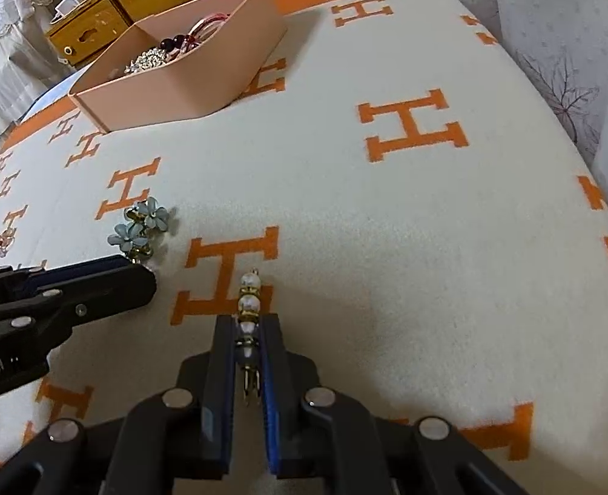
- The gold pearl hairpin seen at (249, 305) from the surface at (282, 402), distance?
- 0.055 meters
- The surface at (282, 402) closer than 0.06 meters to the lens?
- no
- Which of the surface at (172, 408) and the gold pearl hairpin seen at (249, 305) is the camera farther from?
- the gold pearl hairpin seen at (249, 305)
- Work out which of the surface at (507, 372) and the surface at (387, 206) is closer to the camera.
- the surface at (507, 372)
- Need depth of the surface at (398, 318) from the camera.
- 0.119 meters
